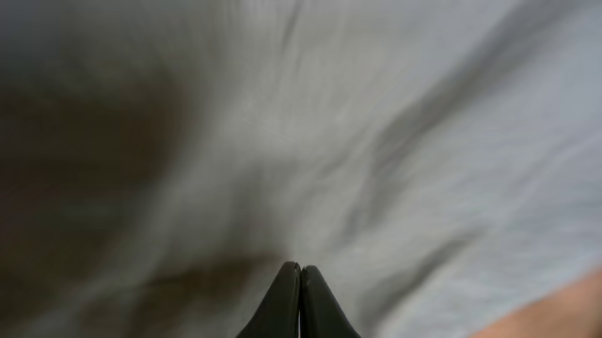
The image puts the surface at <323, 311> at a depth of six centimetres.
The camera sees the surface at <326, 313> at a depth of six centimetres.
Seen from the camera, the surface at <265, 318> lies at a depth of six centimetres.
